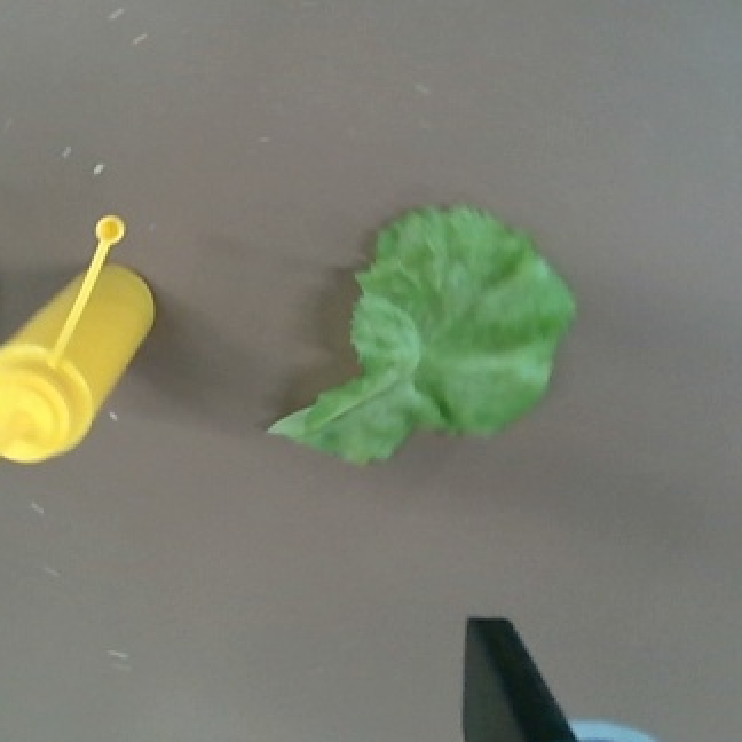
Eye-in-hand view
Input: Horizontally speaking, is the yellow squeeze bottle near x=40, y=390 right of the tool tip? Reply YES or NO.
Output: NO
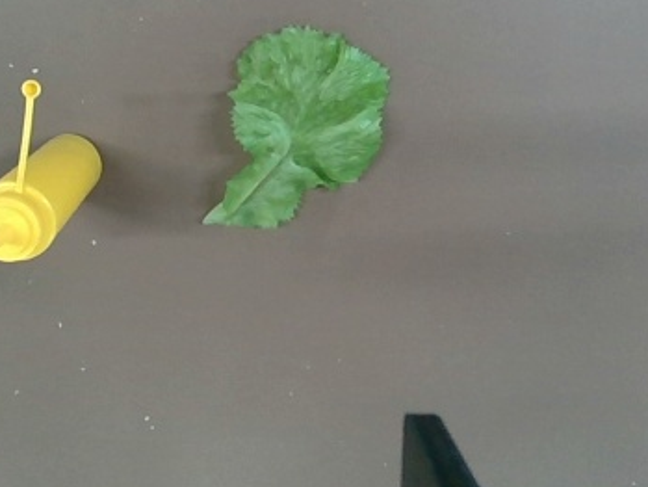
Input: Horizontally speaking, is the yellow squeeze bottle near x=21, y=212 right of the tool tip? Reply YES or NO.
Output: NO
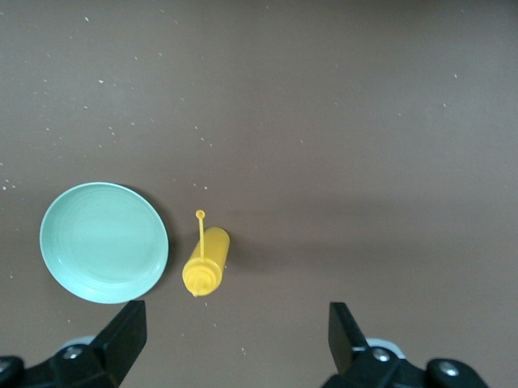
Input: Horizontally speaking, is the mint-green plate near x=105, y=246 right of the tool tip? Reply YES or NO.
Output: NO
